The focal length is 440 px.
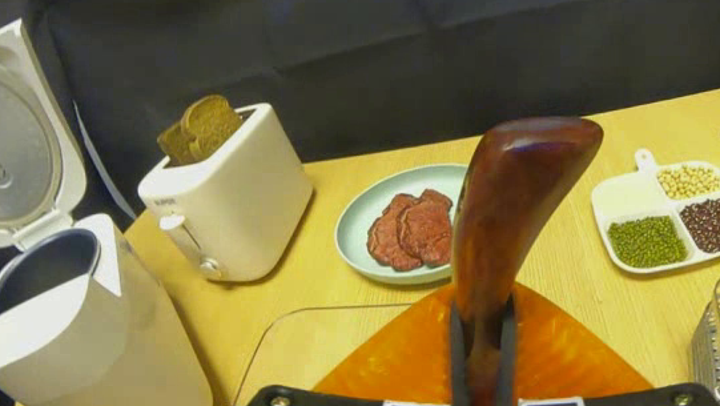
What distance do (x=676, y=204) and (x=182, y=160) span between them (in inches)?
20.83

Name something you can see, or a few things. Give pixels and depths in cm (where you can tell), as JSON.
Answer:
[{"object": "clear mat", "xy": [289, 345]}, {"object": "cooker", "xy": [76, 345]}, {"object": "wooden spoon", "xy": [515, 192], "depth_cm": 8.6}]

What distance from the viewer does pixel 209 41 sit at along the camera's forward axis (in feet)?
2.277

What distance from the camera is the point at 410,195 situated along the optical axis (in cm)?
52.1

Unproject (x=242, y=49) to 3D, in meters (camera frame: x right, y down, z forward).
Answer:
(-0.217, -0.283, 0.685)

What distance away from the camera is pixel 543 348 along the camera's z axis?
0.332 ft

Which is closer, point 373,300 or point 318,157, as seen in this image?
point 373,300

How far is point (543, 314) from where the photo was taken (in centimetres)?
11.7

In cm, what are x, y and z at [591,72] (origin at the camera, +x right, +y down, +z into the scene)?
(33.9, -21.1, 53.5)

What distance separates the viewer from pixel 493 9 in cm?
52.6

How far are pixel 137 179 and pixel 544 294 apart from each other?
0.983m

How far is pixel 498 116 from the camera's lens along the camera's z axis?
62.7cm

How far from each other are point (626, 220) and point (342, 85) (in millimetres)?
489

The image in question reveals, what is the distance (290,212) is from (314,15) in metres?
0.343

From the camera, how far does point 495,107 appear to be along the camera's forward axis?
24.36 inches

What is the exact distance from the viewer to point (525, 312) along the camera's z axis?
12.0 centimetres

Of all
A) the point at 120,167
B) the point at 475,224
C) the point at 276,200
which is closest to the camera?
the point at 475,224

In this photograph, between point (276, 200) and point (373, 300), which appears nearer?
point (373, 300)
